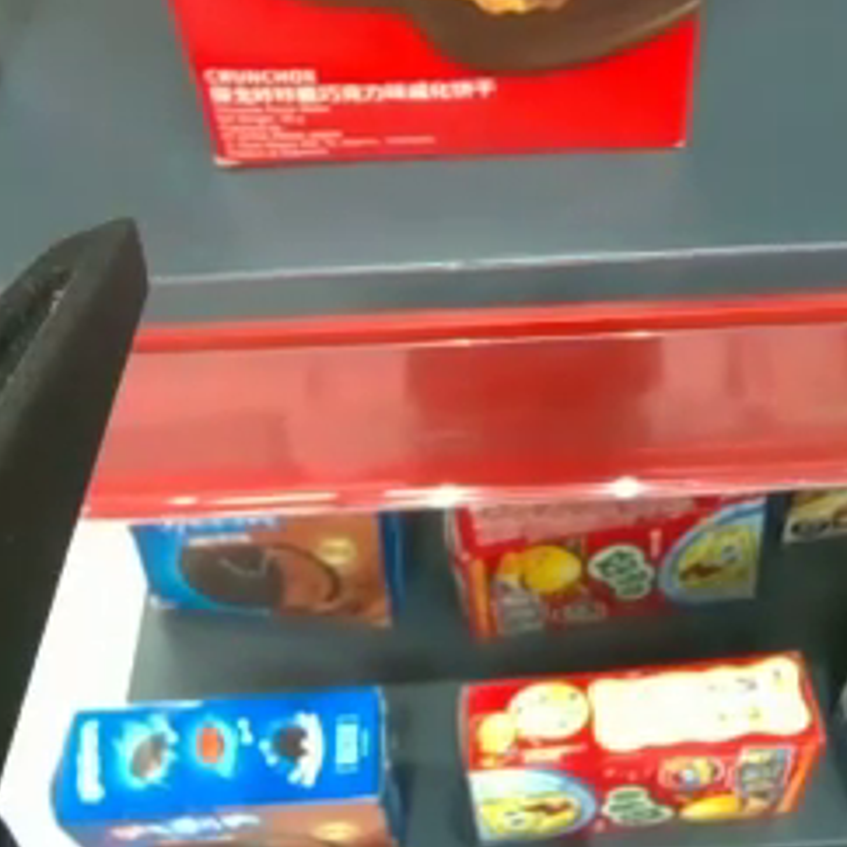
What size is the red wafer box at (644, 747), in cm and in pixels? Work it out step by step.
Actual size ≈ 14.6 cm
Endpoints: (465, 766), (821, 730)
Size in pixels = √((821 - 465)² + (766 - 730)²) = 358 px
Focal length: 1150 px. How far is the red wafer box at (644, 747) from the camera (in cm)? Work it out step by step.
Depth = focal length × actual size / size in pixels = 1150 × 14.6 / 358 = 46.9 cm
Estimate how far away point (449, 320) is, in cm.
21.0
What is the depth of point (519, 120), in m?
0.226
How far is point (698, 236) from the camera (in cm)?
21.4
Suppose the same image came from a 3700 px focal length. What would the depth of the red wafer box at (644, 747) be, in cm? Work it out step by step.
Depth = focal length × actual size / size in pixels = 3700 × 14.6 / 358 = 150.9 cm
